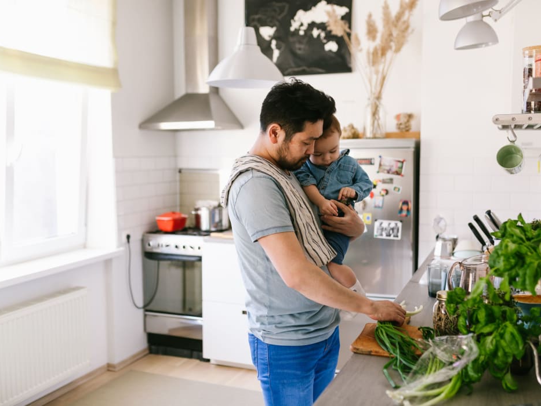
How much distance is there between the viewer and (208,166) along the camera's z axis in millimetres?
4673

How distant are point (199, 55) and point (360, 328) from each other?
2586 millimetres

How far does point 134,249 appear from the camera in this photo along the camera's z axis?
4.19 meters

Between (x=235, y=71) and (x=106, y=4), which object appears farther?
(x=106, y=4)

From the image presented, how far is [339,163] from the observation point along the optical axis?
91.9 inches

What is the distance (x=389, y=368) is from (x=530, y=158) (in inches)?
101

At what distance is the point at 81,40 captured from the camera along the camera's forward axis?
3530 mm

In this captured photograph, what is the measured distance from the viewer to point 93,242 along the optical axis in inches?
158

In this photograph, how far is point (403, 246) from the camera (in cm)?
361

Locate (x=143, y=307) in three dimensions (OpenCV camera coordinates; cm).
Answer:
(-105, 87, 433)

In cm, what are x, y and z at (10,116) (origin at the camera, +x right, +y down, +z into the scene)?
(-161, -53, 325)

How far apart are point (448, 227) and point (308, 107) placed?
234cm

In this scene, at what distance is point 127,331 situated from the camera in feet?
13.6

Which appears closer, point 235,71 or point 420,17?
point 235,71

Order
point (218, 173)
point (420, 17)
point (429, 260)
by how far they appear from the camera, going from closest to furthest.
point (429, 260), point (420, 17), point (218, 173)

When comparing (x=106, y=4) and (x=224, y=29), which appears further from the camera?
(x=224, y=29)

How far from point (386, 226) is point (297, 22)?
1861 mm

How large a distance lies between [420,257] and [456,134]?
91cm

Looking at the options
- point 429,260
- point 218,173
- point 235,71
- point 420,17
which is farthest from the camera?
point 218,173

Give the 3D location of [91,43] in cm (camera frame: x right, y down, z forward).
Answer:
(-123, -110, 360)

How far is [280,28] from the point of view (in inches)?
171

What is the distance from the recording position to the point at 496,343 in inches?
49.1

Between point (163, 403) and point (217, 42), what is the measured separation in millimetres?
2949
